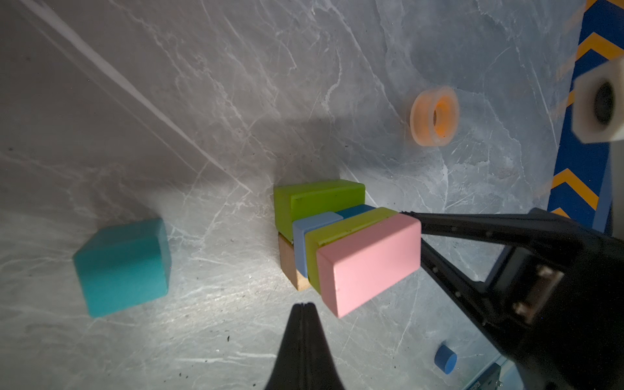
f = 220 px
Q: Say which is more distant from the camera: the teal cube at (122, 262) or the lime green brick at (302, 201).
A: The lime green brick lies farther out.
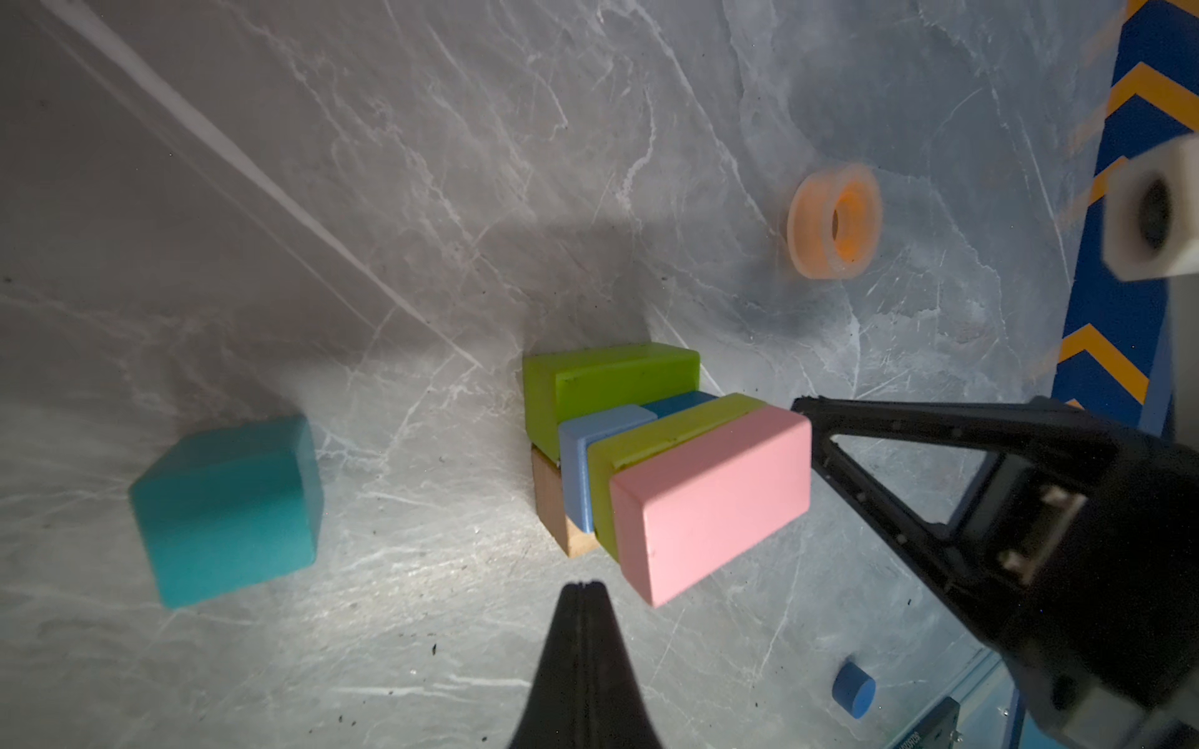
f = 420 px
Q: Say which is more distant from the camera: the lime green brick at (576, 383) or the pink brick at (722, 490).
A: The lime green brick lies farther out.
